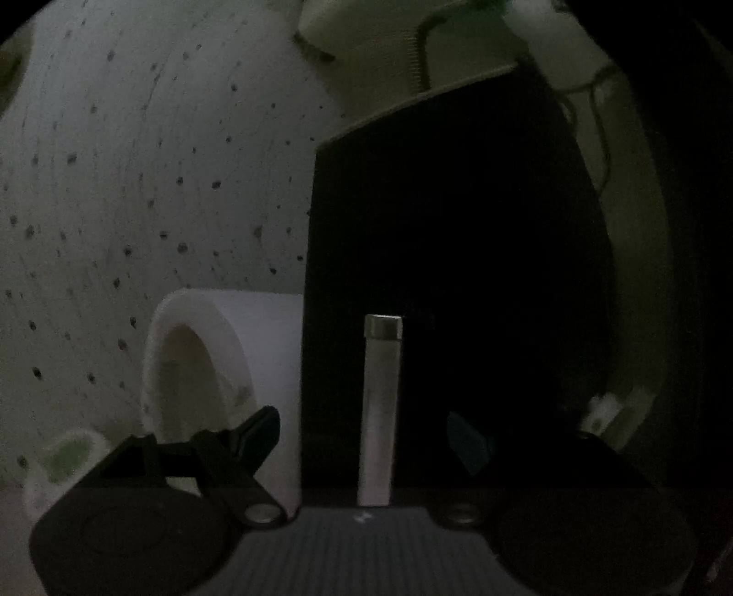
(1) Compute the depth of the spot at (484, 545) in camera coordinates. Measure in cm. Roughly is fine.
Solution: 5 centimeters
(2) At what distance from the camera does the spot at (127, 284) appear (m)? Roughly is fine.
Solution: 0.41 meters
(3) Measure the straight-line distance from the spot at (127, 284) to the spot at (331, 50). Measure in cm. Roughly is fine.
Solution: 73 centimeters
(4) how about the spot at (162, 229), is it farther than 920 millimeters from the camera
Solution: nope
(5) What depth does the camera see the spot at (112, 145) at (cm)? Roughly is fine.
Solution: 36 centimeters
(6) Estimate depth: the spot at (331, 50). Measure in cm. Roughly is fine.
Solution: 64 centimeters
